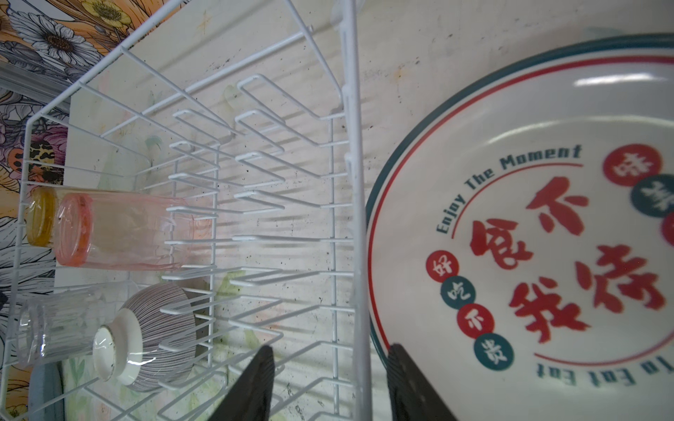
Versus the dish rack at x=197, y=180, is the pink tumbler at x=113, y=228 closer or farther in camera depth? closer
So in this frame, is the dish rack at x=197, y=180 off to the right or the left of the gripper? left
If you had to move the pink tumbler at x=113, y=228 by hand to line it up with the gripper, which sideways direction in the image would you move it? right
